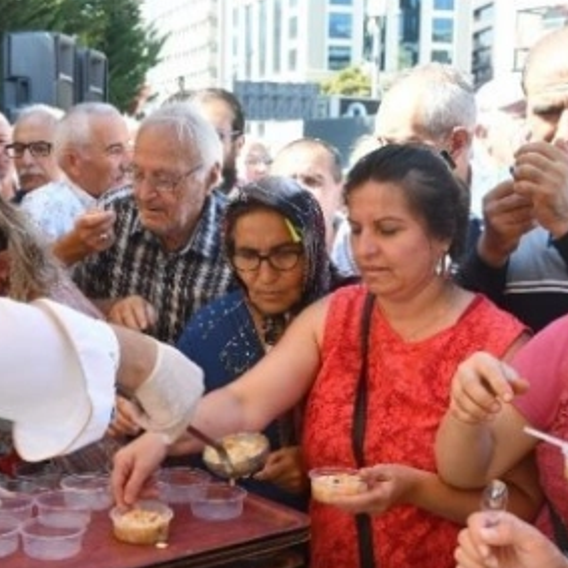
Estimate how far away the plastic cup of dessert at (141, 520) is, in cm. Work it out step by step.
Opposite edges: (109, 515), (174, 515)
Actual size ≈ 10.7 cm
Size in pixels = 174 - 109 = 65 px
Focal length ≈ 990 px
Distance from the camera = focal length · actual size / size in pixels = 990 · 10.7 / 65 = 163.0 cm
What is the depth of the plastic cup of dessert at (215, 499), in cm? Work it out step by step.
Opposite edges: (190, 501), (244, 501)
Actual size ≈ 9.7 cm
Size in pixels = 244 - 190 = 54 px
Distance from the camera = focal length · actual size / size in pixels = 990 · 9.7 / 54 = 177.8 cm
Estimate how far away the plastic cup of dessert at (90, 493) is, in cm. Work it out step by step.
Opposite edges: (59, 485), (109, 485)
Actual size ≈ 9.5 cm
Size in pixels = 109 - 59 = 50 px
Distance from the camera = focal length · actual size / size in pixels = 990 · 9.5 / 50 = 188.1 cm
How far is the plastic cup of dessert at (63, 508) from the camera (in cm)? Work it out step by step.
Opposite edges: (36, 508), (90, 508)
Actual size ≈ 10.0 cm
Size in pixels = 90 - 36 = 54 px
Distance from the camera = focal length · actual size / size in pixels = 990 · 10.0 / 54 = 183.3 cm
